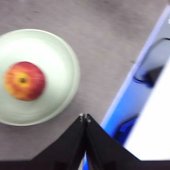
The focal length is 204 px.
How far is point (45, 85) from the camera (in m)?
0.40
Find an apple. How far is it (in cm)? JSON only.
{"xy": [25, 80], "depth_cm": 35.0}
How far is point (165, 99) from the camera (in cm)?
38.7
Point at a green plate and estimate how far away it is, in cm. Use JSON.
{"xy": [57, 61], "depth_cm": 42.0}
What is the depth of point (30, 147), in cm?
36.9
